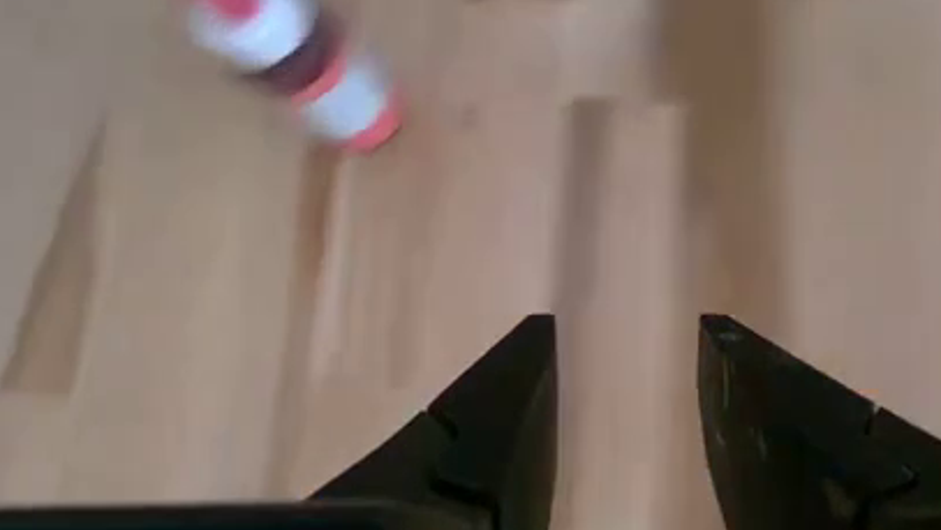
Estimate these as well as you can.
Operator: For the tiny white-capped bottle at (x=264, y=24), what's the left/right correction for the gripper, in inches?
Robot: 3.6 inches left
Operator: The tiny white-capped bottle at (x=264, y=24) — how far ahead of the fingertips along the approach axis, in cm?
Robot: about 11.2 centimetres
